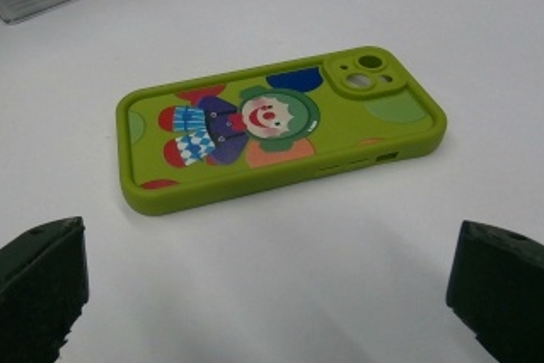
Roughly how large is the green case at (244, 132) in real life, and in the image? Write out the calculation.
Actual size: about 14.9 cm
Edges: (119, 158), (429, 96)
Size in the image = sqrt((429 - 119)^2 + (158 - 96)^2) = 316 px
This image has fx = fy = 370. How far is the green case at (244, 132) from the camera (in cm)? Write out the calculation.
Depth = focal length * actual size / size in the image = 370 * 14.9 / 316 = 17.4 cm
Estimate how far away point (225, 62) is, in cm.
22.8
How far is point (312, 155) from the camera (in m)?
0.162
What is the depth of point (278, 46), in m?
0.235
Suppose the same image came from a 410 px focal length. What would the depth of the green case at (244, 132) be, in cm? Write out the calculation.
Depth = focal length * actual size / size in the image = 410 * 14.9 / 316 = 19.3 cm
